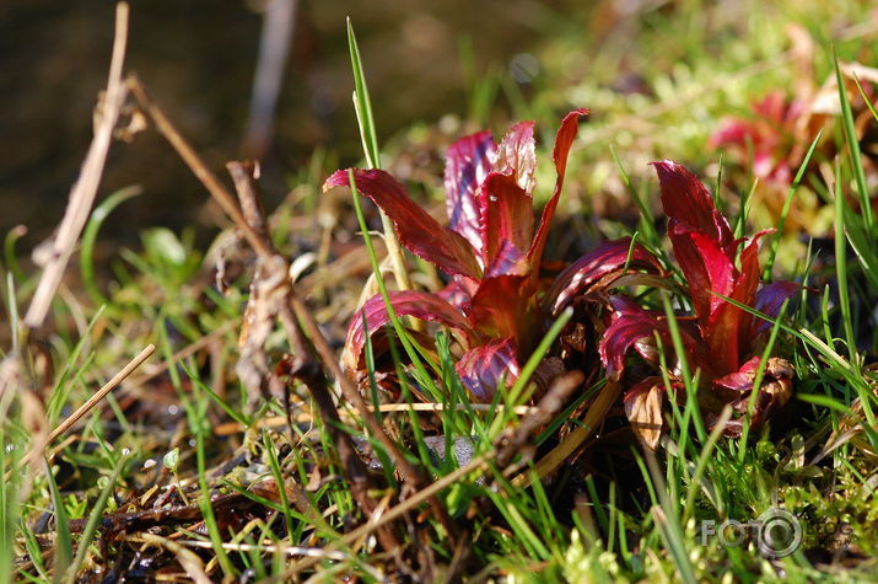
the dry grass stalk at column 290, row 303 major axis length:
89 mm
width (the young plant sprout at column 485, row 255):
63 mm
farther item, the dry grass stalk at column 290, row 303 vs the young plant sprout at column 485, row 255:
The young plant sprout
